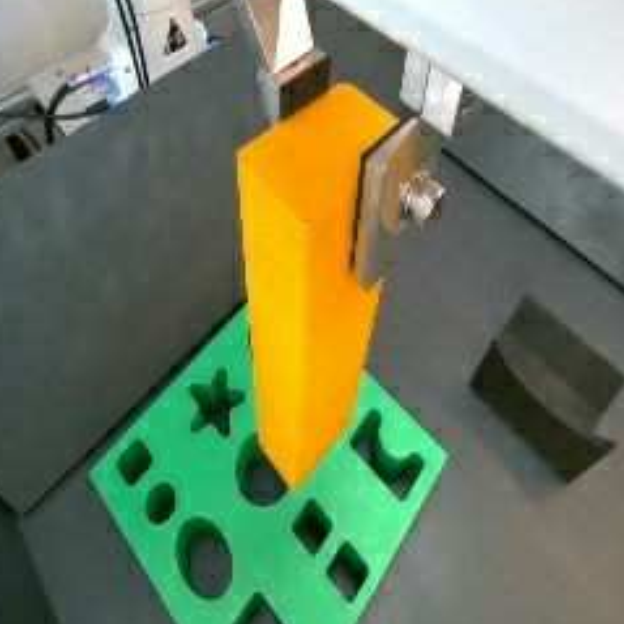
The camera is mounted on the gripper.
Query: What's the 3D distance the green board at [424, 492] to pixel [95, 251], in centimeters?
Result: 35 centimeters
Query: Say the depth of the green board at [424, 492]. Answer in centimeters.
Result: 36 centimeters
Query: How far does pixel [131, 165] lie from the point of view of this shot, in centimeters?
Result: 41 centimeters
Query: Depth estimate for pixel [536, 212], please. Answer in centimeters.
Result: 57 centimeters
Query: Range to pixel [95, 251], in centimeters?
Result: 40 centimeters
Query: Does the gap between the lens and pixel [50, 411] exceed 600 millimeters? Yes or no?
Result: no
